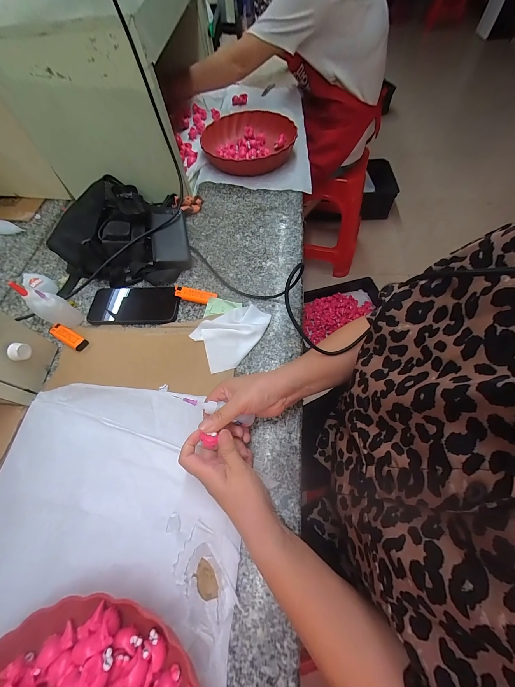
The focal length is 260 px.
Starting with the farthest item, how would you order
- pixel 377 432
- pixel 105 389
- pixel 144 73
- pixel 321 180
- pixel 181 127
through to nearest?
1. pixel 321 180
2. pixel 181 127
3. pixel 144 73
4. pixel 105 389
5. pixel 377 432

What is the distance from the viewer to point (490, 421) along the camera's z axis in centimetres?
16.1

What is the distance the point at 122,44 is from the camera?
41.7 cm

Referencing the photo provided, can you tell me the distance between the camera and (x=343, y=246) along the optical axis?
4.413 ft

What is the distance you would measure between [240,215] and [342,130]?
0.66m

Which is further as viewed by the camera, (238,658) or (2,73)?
(2,73)

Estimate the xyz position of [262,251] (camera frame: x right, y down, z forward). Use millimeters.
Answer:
(11, -196, 543)

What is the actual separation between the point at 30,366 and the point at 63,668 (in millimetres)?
361

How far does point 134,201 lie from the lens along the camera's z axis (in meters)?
0.57

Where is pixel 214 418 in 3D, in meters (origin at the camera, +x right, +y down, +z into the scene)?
(-0.051, 0.089, 0.304)

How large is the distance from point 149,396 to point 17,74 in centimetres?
62.7

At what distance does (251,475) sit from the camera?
0.29 meters

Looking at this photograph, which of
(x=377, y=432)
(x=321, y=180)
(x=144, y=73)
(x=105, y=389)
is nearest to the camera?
(x=377, y=432)

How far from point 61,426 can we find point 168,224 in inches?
16.35

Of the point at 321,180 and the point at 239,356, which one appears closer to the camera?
the point at 239,356

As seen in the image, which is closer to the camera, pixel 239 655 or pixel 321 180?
pixel 239 655

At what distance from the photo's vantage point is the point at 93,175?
60.5 cm

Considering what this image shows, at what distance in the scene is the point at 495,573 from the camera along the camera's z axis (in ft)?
0.49

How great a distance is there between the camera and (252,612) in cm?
28.2

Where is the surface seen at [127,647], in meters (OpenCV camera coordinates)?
(-0.128, 0.299, 0.252)

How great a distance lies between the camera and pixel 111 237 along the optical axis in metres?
0.49

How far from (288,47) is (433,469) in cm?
118.4

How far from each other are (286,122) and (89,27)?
1.561 feet
